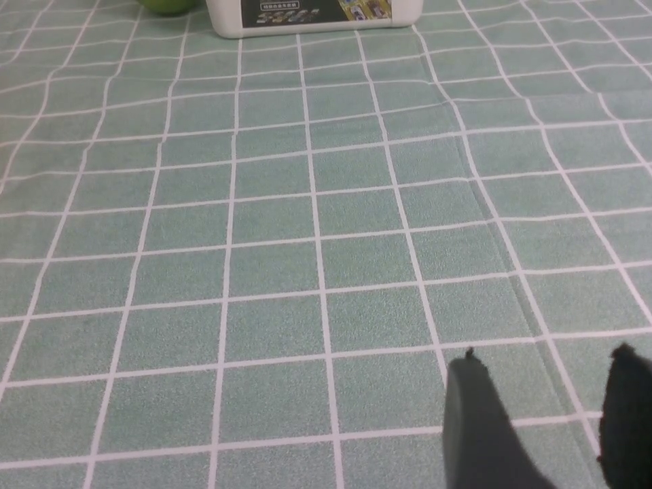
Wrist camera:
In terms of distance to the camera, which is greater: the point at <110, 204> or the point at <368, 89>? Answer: Probably the point at <368, 89>.
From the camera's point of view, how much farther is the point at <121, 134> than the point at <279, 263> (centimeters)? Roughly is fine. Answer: Roughly 11 cm farther from the camera.
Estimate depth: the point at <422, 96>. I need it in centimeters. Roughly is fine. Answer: 44 cm.
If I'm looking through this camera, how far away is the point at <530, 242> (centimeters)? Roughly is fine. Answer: Maybe 32 cm.
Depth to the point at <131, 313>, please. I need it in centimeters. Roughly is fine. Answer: Somewhere near 31 cm.
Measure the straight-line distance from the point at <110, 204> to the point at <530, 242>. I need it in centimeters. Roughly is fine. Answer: I get 24 cm.
